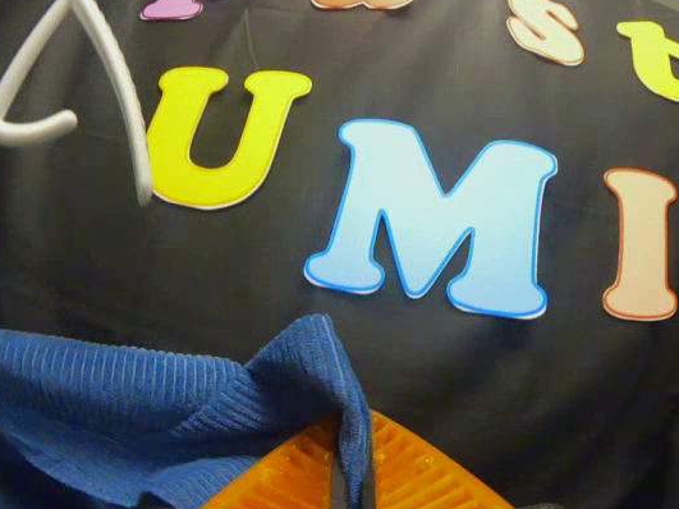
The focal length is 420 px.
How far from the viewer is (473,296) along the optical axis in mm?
547

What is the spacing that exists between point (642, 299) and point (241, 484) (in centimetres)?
66.3

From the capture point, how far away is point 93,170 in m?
0.658

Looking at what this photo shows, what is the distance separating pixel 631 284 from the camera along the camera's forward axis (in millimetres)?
525

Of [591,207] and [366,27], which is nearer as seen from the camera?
[591,207]

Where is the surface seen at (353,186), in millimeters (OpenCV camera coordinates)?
(21, -115, 598)

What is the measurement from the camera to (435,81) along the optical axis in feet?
2.032

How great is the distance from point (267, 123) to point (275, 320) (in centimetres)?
36.2

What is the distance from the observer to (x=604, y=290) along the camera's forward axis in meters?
0.531

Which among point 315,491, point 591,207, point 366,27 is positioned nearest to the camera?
point 315,491

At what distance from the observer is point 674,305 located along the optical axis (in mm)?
515

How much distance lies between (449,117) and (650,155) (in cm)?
38.6

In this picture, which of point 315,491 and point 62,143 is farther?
point 62,143

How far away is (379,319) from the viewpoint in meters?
0.562

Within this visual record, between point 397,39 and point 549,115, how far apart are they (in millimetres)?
316

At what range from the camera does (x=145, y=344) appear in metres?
0.604

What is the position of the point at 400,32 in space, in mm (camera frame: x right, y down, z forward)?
(111, -463, 648)

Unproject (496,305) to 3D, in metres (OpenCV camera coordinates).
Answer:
(0.219, 0.083, 0.541)

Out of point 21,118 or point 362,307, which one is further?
point 21,118

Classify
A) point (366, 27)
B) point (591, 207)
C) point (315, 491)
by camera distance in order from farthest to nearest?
point (366, 27) → point (591, 207) → point (315, 491)

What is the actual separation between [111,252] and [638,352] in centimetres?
89.9

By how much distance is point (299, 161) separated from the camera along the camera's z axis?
2.042ft

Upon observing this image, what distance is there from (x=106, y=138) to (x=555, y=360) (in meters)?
0.886
